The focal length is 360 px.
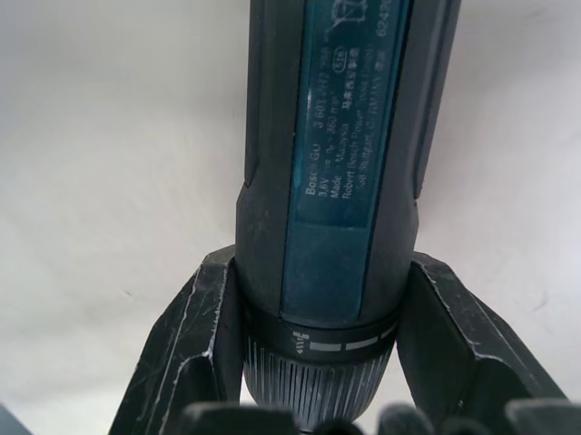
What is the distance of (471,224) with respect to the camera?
102mm

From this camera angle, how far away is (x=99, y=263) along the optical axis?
111mm

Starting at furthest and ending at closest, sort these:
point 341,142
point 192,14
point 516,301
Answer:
1. point 516,301
2. point 192,14
3. point 341,142

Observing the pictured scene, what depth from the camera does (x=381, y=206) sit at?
63mm

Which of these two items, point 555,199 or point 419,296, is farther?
point 555,199

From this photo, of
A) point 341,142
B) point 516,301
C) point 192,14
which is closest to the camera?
point 341,142

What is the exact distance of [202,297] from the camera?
0.225ft

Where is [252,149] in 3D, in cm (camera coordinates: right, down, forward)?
(-0.7, -1.2, 6.6)

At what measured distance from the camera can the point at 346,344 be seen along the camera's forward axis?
0.235 feet

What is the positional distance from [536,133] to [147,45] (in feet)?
0.33

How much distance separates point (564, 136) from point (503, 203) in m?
0.02

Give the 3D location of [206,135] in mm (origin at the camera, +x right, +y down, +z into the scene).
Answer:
(-23, -21, 94)

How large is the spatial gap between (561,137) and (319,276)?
0.08 metres

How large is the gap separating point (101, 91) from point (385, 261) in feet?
0.27

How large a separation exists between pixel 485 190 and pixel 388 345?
0.169 feet

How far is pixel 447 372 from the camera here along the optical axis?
66mm

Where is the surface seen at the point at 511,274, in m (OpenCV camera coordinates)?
(0.067, 0.018, 0.109)

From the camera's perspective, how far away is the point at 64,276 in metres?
0.11

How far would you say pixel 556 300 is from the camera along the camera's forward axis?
0.11 m

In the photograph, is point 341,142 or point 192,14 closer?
point 341,142

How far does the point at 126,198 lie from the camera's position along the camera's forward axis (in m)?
0.10

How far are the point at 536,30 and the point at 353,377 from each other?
88 millimetres

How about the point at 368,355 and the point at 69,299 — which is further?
the point at 69,299
